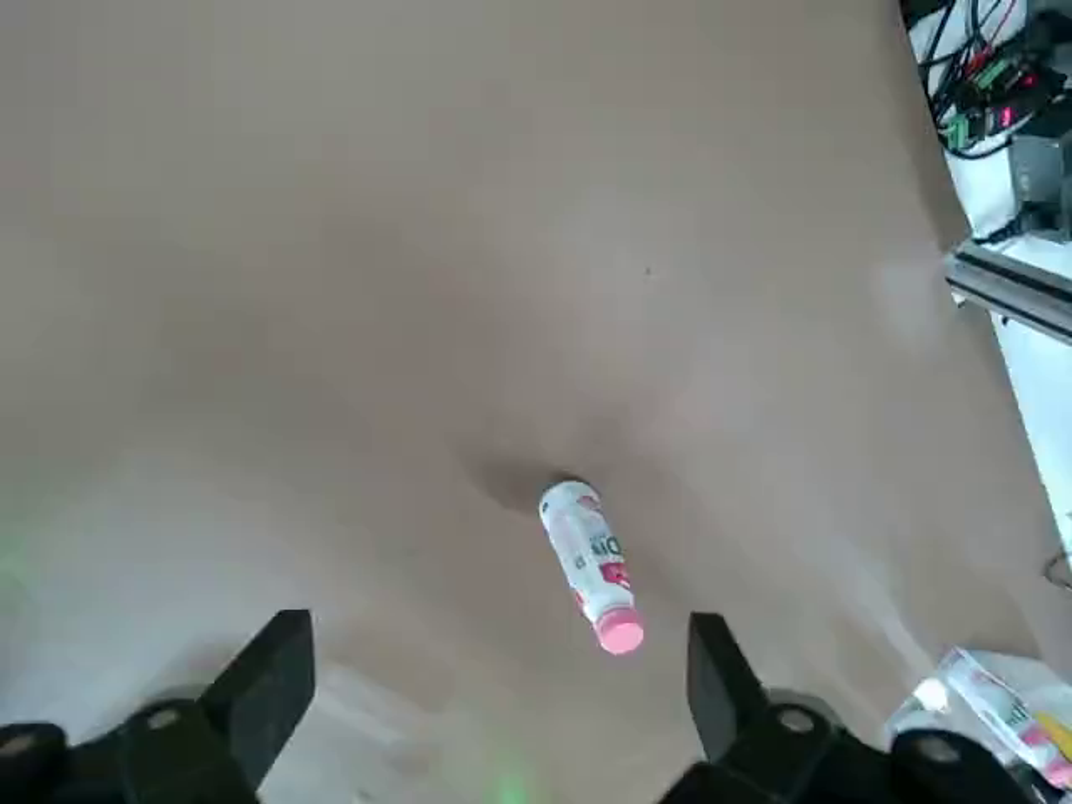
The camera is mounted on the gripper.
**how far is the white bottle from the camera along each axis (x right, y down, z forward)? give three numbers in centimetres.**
4.7, 13.0, 63.2

